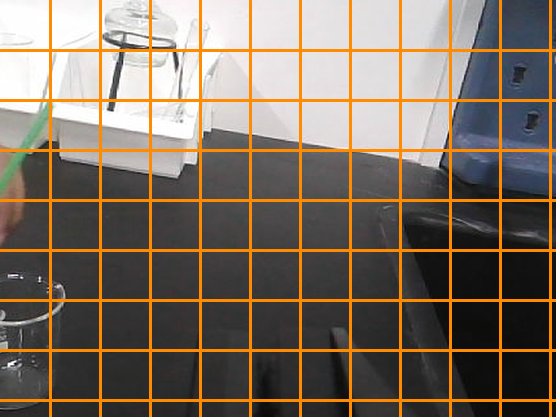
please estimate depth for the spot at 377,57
842 mm
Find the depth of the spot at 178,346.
421 mm
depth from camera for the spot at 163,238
555 mm
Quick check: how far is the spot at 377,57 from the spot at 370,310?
438 mm
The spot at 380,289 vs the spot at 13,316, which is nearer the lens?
the spot at 13,316
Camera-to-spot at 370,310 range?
509 mm
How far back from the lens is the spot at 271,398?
98 mm
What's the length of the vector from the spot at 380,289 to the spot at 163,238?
191 mm
